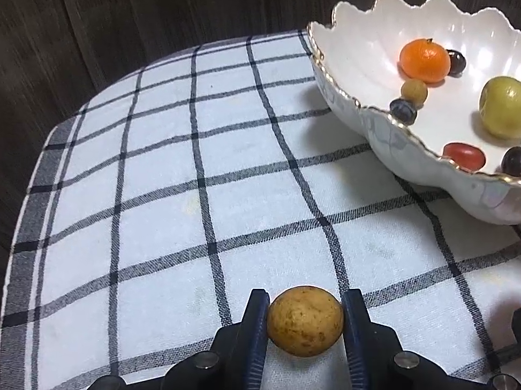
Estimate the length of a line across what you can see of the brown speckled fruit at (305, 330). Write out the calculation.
Actual size: about 2.5 cm
Endpoints: (305, 285), (305, 357)
Apparent size = 357 - 285 = 72 px
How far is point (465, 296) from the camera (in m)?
0.153
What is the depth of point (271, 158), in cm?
21.8
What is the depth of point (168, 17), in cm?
45.1
